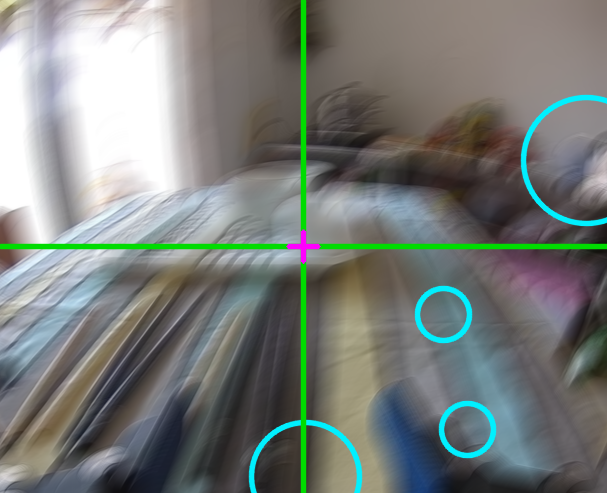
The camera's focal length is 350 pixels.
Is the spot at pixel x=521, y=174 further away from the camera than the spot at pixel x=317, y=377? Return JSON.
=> {"answer": true}
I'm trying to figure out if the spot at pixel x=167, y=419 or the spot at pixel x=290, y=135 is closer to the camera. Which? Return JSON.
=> {"answer": "spot at pixel x=167, y=419"}
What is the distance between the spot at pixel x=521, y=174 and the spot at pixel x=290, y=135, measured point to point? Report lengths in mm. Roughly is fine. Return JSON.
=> {"answer_mm": 1275}
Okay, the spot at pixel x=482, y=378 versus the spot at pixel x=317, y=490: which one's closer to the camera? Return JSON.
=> {"answer": "spot at pixel x=317, y=490"}
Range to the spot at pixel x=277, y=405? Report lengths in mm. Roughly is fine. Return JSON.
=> {"answer_mm": 217}
